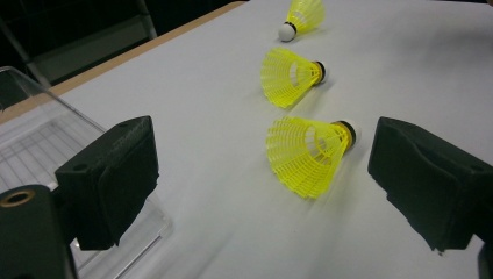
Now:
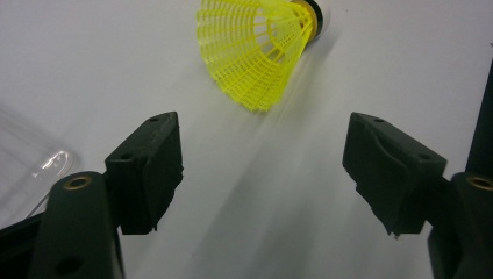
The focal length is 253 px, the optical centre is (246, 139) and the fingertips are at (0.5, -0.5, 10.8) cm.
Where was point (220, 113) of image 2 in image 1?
[278, 198]
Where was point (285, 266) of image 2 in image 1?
out of view
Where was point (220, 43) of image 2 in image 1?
[281, 148]
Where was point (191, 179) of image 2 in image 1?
[253, 246]
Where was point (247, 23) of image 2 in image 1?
[300, 136]
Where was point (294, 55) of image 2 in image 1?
[335, 158]
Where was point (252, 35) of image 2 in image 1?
[304, 143]
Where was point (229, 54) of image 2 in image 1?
[286, 155]
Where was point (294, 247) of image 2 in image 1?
out of view
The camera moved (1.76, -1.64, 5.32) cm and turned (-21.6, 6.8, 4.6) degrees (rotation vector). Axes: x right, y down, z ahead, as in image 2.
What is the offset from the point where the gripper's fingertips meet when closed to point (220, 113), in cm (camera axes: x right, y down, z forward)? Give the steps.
Match in image 1: (278, 198)
Lens distortion: small
With the camera's turn undone = (278, 198) rotated by (21.6, -6.8, -4.6) degrees = (248, 100)
Disparity in x = 248 - 220 = 28 px
Pixels from centre = 248 - 246 = 2 px
Depth = (focal length · move right - pixels from centre · move ahead) / disparity = (253 · 1.76 - 2 · 5.32) / 28 = (445.28 - 10.64) / 28 = 434.64 / 28 = 15.5 cm
Right of the camera = (x - centre x) · depth / focal length = (220 - 246) · 15.5 / 253 = -1.6 cm
Down from the camera = (y - centre y) · depth / focal length = (113 - 139) · 15.5 / 253 = -1.6 cm
From the fingertips = (right, down, depth) - fingertips = (-1.6, -1.6, 15.5) - (0.5, -0.5, 10.8) = (-2.1, -1.1, 4.7) cm
Would closing now pinch that exact spot? no
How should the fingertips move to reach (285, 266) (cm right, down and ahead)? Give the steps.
Match in image 1: out of view, so can't triangulate
Depth by eye ≈ 11.4 cm
Right of the camera = (x - centre x) · depth / focal length = (285 - 246) · 11.4 / 253 = 1.8 cm
Down from the camera = (y - centre y) · depth / focal length = (266 - 139) · 11.4 / 253 = 5.7 cm
From the fingertips = (right, down, depth) - fingertips = (1.8, 5.7, 11.4) - (0.5, -0.5, 10.8) = (1.3, 6.2, 0.6) cm
Would closing now pinch that exact spot? no
